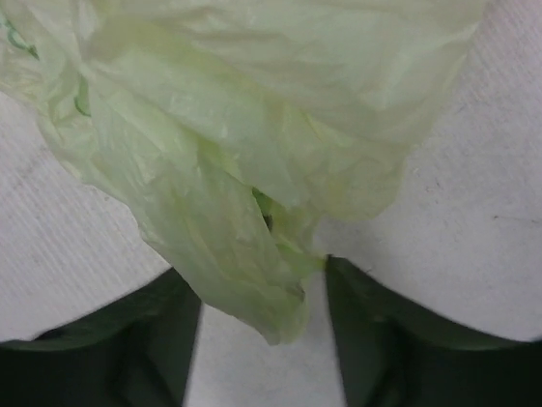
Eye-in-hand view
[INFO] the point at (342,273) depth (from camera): 12.0cm
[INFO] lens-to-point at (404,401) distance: 6.7cm
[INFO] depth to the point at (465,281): 19.9cm
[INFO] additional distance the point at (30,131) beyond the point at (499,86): 3.3cm
